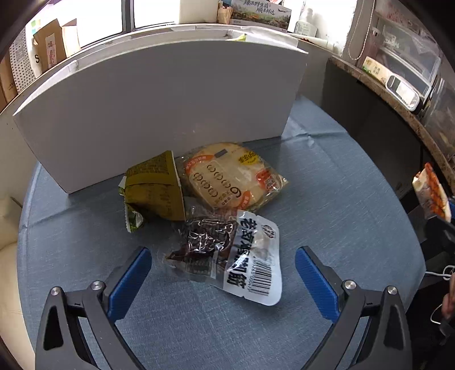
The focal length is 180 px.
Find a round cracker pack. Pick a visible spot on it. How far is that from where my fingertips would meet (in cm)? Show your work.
Where the fingertips would meet: at (224, 242), depth ~ 13.1 cm
Round cracker pack: at (225, 174), depth ~ 15.2 cm
Forward = object depth - fingertip depth = 15.2 - 13.1 = 2.1 cm
Right of the fingertips ~ 0.1 cm
Down from the fingertips ~ -5.5 cm
Total distance = sqrt(forward**2 + right**2 + down**2) = sqrt(2.1**2 + 0.1**2 + (-5.5)**2) = 5.9 cm
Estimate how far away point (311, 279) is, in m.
0.083
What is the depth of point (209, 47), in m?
0.094
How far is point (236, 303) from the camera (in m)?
0.113
